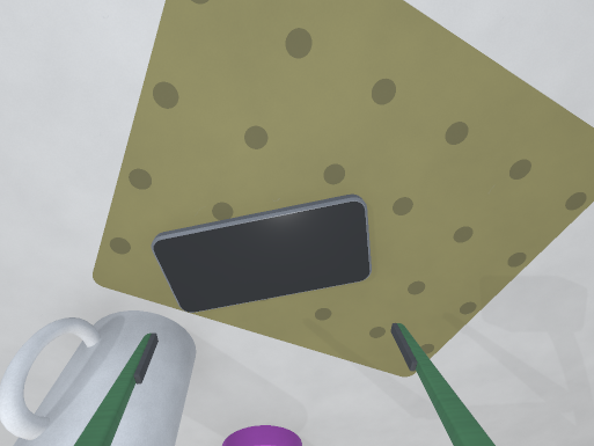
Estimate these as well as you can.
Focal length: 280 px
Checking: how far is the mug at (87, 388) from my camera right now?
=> Somewhere near 17 centimetres.
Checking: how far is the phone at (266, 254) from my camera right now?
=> Somewhere near 20 centimetres.
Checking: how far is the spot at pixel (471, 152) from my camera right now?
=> Somewhere near 18 centimetres.
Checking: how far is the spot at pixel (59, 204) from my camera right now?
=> Somewhere near 17 centimetres.
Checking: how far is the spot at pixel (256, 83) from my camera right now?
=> Somewhere near 15 centimetres.
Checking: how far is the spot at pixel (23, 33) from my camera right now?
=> Somewhere near 12 centimetres.
